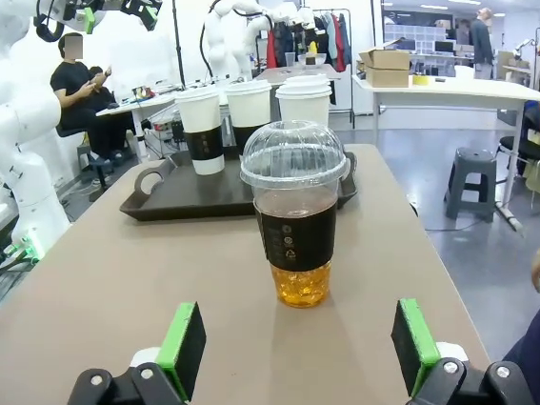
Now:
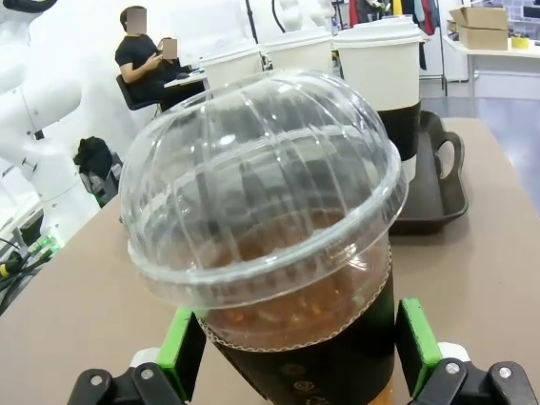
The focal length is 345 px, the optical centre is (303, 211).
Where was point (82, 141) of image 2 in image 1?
hidden
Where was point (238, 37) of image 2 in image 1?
[167, 71]
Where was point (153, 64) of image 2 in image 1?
[86, 92]
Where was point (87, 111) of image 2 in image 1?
hidden
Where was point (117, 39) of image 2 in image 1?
[55, 64]
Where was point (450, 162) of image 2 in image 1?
[348, 171]
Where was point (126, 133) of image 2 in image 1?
[52, 160]
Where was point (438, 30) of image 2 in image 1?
[349, 67]
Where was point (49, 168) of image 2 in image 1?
[32, 176]
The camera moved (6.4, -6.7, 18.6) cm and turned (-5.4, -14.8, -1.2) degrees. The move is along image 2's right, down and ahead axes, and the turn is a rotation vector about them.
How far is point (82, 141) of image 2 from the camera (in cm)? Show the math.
In image 1: hidden, so can't triangulate
Depth by eye: about 224.2 cm
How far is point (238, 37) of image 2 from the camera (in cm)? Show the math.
In image 1: (167, 71)
Lens distortion: too large to triangulate
Depth by eye: about 212.9 cm
